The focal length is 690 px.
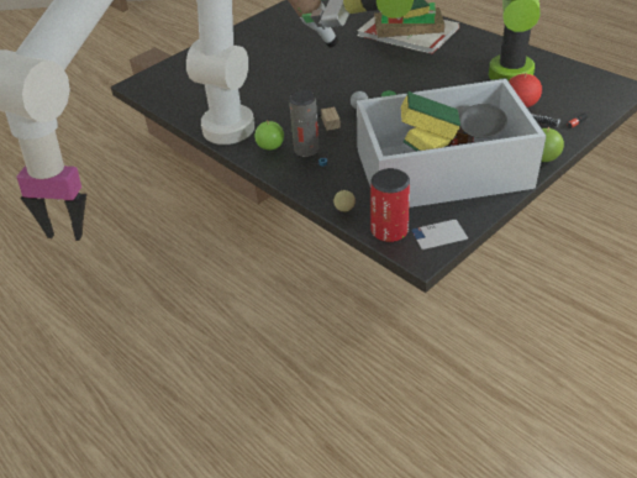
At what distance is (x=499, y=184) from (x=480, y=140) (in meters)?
0.17

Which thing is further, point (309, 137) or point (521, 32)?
point (521, 32)

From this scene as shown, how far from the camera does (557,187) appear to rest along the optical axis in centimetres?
247.6

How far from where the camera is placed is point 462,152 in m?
1.25

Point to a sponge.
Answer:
(430, 115)

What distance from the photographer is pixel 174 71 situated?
1.75m

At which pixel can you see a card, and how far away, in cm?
[438, 234], 125.9 cm

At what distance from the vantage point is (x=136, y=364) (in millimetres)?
2003

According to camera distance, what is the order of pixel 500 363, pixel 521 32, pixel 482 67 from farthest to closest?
pixel 500 363 → pixel 482 67 → pixel 521 32

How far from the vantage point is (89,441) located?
5.989ft

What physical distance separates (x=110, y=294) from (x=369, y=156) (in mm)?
1229

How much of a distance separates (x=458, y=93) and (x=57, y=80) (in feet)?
2.54

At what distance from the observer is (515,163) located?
1.29 m

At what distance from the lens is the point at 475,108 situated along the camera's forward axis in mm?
1374

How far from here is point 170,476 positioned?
5.719 ft

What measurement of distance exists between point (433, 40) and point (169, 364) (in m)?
1.15

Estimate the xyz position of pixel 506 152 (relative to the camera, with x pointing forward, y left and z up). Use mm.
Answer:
(1265, -337, 155)

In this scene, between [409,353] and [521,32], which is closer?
[521,32]

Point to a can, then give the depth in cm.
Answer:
(304,122), 138.6 cm

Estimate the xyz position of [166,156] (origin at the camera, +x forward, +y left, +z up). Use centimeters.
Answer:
(275.2, 61.4, 33.3)
